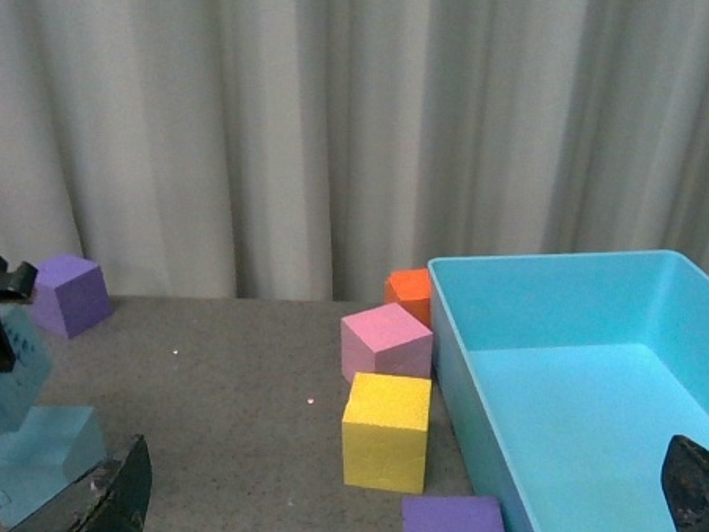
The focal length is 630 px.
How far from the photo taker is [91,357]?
600 mm

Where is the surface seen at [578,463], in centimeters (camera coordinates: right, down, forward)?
(17.1, 15.2, 47.0)

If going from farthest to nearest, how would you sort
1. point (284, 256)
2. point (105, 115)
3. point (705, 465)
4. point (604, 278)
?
point (284, 256), point (105, 115), point (604, 278), point (705, 465)

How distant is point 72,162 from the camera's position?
669 millimetres

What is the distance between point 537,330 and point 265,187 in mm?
314

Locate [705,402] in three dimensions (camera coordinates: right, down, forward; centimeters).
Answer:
(29.7, 11.6, 52.4)

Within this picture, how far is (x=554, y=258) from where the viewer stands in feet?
1.894

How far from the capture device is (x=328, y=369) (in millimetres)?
583

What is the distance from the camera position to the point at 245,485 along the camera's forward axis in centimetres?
45.1

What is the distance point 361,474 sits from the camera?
444mm

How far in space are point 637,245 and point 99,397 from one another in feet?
1.849

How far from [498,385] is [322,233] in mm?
250

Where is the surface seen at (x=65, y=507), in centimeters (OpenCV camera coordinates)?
(-3.7, 3.1, 7.7)

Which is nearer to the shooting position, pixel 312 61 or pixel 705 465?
pixel 705 465

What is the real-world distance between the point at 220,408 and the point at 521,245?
1.214ft

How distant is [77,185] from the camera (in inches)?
26.78

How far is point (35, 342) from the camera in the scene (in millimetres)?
370

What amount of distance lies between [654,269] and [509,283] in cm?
13.9

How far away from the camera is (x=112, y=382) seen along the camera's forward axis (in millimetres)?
564

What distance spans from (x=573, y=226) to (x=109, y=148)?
51.3 centimetres

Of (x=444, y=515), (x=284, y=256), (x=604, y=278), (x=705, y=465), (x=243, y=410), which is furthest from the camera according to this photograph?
(x=284, y=256)

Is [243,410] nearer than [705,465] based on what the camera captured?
No

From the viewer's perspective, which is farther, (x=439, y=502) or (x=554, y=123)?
(x=554, y=123)
